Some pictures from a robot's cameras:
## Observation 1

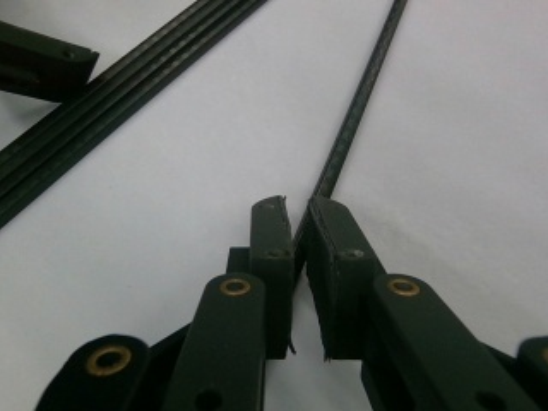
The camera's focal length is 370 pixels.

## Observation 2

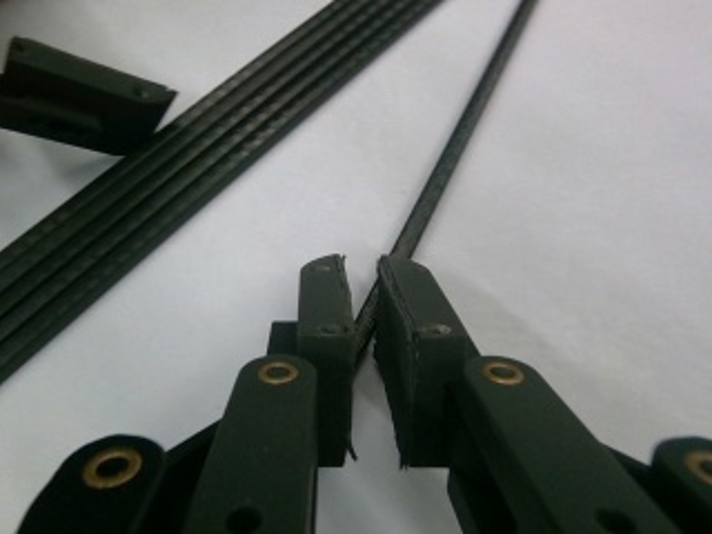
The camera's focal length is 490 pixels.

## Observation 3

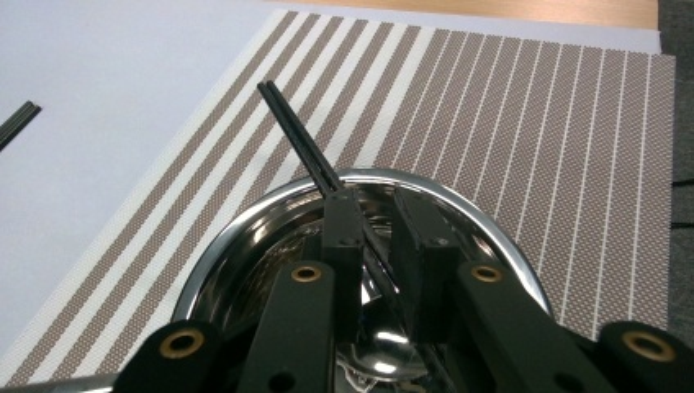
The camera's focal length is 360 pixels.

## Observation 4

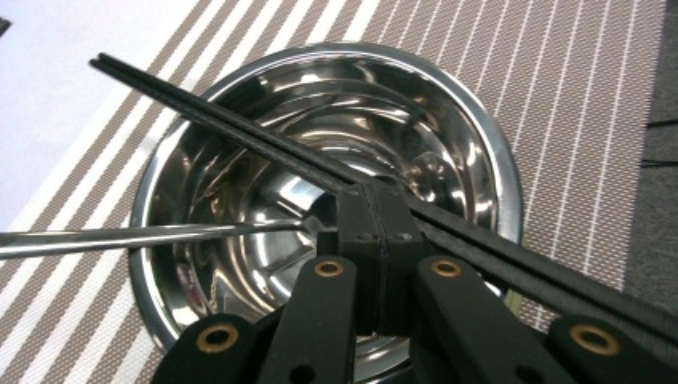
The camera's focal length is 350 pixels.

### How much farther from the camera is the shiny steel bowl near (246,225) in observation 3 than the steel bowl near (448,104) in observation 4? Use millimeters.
25 mm.

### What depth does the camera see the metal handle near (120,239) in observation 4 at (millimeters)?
121 mm.

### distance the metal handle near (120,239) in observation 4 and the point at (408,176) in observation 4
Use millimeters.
117 mm.

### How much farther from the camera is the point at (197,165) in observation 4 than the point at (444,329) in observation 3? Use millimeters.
72 mm.

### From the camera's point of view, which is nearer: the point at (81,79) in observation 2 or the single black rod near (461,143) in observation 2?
The point at (81,79) in observation 2.

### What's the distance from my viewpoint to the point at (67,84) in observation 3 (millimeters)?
322 mm.

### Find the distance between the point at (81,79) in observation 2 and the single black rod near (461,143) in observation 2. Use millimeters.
96 mm.

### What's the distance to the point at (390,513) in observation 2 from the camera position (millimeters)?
99 mm.

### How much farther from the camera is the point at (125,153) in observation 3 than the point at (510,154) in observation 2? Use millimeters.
133 mm.

